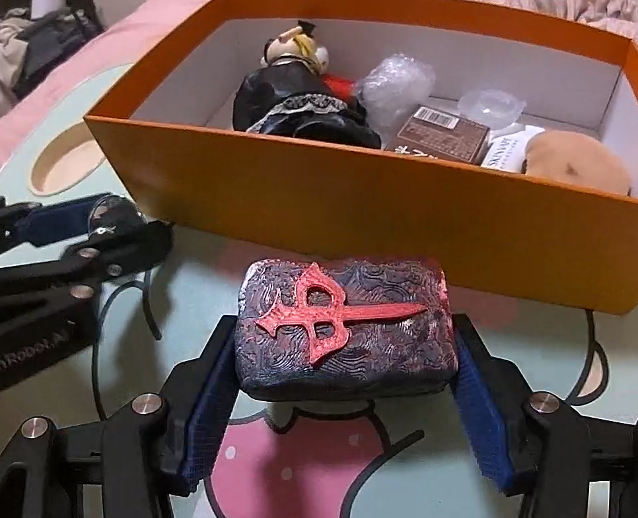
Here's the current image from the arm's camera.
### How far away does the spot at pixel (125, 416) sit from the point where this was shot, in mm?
Around 75 mm.

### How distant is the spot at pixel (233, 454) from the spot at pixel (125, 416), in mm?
Around 70 mm.

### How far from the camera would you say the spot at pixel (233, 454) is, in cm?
Around 13.3 cm.

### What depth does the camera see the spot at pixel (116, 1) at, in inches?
Around 46.9 in.

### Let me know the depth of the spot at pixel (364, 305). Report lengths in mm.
Around 103 mm.

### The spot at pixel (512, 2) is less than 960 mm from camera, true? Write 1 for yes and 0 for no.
1

